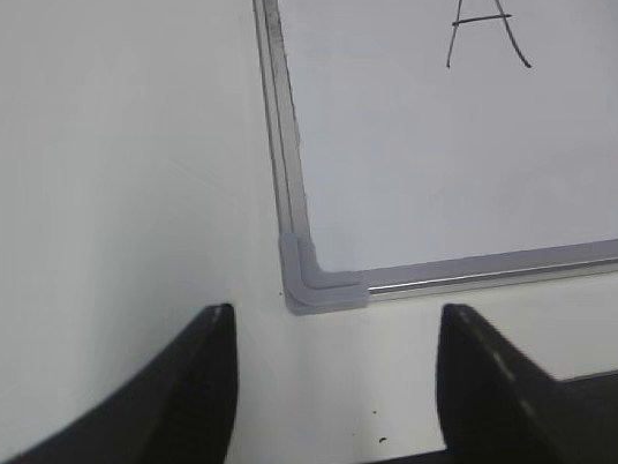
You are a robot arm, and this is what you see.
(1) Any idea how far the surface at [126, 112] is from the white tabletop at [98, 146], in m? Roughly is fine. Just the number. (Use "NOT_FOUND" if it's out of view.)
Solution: 0.03
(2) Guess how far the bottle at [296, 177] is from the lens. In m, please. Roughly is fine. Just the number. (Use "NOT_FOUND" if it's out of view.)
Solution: NOT_FOUND
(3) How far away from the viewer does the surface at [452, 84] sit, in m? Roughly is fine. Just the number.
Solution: 0.39
